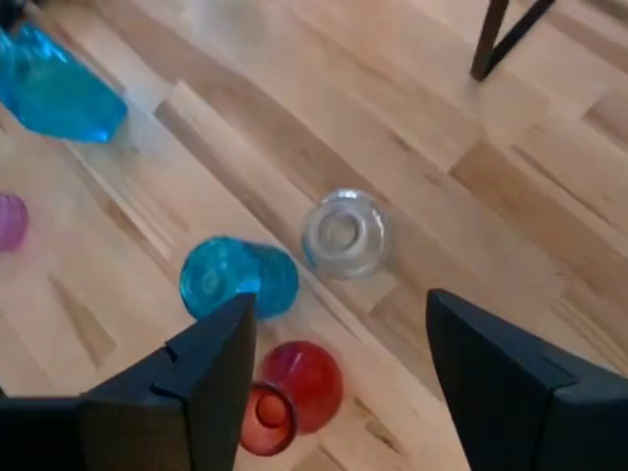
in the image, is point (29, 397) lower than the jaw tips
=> Yes.
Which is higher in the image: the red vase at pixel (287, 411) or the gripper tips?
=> The gripper tips.
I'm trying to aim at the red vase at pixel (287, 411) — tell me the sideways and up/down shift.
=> Left by 0.020 metres; down by 0.129 metres.
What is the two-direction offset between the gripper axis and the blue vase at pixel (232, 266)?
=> Left by 0.057 metres; down by 0.061 metres.
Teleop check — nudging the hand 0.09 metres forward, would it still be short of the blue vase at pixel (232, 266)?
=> Yes.
